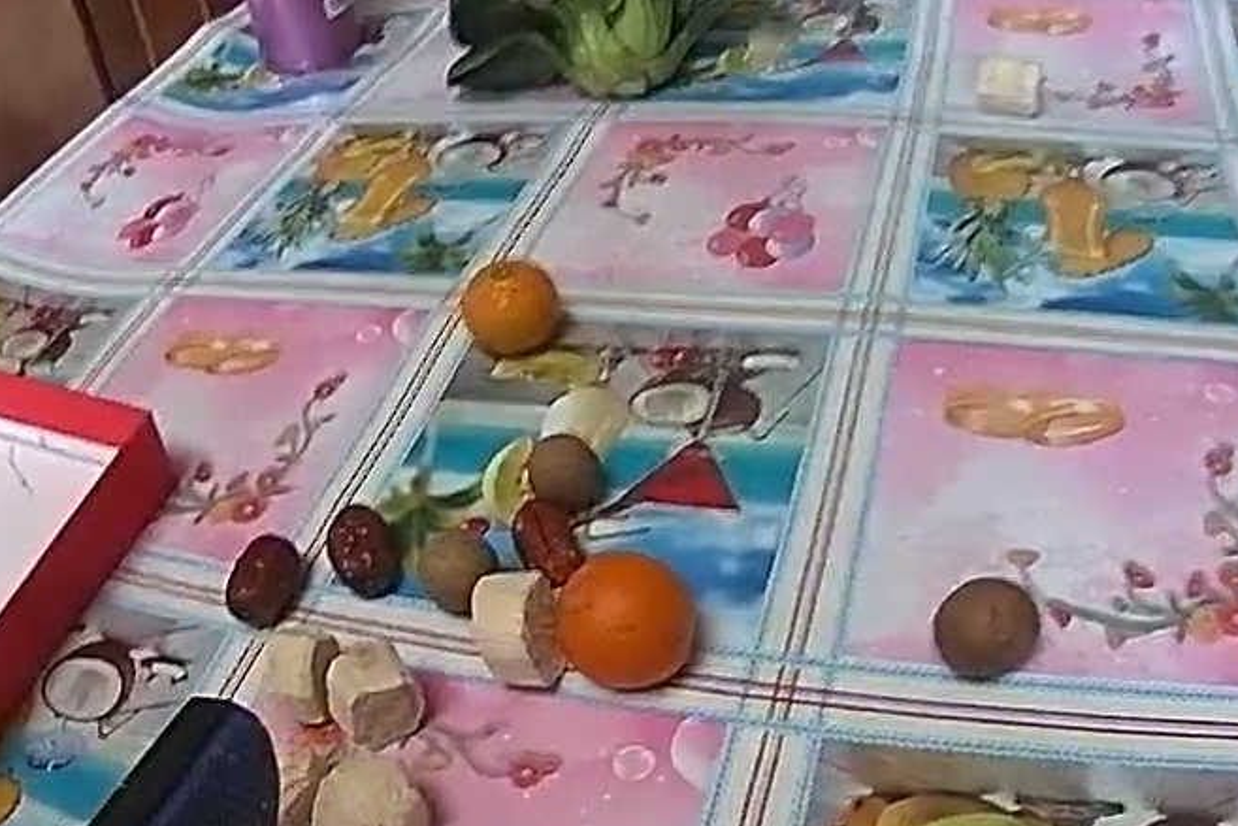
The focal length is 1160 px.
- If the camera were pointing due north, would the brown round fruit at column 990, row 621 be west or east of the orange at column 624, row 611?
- East.
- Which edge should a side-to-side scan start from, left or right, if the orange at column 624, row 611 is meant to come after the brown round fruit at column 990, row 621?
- Right.
